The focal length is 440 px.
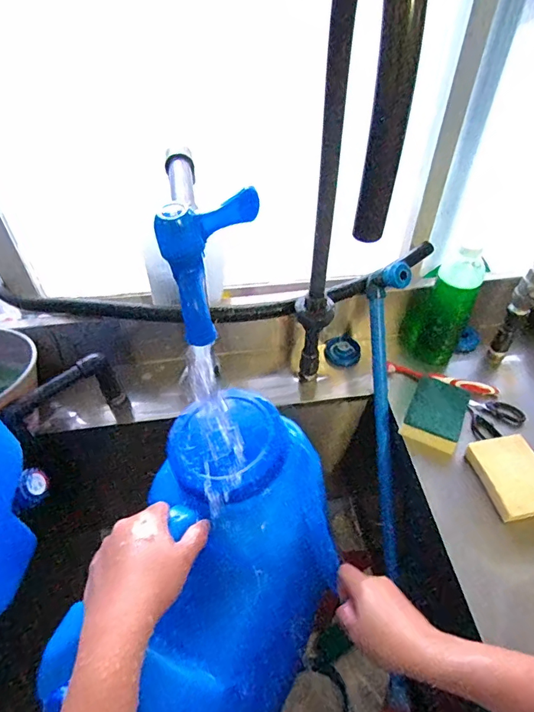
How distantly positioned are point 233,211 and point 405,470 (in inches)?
19.99

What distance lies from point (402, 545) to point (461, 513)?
13.7 centimetres

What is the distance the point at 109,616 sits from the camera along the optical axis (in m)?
0.32

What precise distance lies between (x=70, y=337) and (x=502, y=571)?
64.6 centimetres

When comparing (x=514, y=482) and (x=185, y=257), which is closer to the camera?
(x=185, y=257)

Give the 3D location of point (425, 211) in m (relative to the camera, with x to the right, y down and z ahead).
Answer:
(0.248, -0.226, 0.694)

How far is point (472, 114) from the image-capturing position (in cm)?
60.3

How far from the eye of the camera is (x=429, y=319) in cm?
66.7

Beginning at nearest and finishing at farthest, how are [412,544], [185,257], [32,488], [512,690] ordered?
[185,257] < [512,690] < [32,488] < [412,544]

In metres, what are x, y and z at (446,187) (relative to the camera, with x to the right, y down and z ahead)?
(0.269, -0.253, 0.665)

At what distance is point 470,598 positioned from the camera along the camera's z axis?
488 millimetres

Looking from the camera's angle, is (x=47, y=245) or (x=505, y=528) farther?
(x=47, y=245)

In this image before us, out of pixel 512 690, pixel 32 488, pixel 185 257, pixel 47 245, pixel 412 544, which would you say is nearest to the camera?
pixel 185 257

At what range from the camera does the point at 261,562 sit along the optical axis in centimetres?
43.2

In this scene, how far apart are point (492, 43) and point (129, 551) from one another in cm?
69.5

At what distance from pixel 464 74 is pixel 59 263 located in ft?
2.15

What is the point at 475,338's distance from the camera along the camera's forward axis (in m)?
0.71

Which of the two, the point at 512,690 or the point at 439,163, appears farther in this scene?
the point at 439,163

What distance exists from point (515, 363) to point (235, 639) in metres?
0.59

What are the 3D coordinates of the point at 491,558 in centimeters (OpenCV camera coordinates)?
(25.9, 23.4, 51.2)

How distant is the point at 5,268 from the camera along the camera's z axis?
70.5 cm

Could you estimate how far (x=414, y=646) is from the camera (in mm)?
391

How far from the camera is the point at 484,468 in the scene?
554mm
